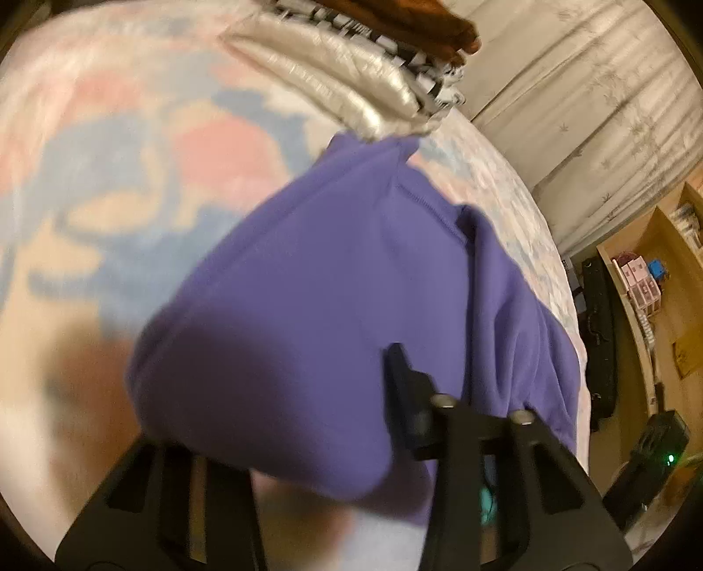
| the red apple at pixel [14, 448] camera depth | Not in this picture |
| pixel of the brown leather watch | No brown leather watch in this image |
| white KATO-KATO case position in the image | No white KATO-KATO case visible |
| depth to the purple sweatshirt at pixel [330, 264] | 115 millimeters |
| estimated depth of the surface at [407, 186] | 200 millimeters |
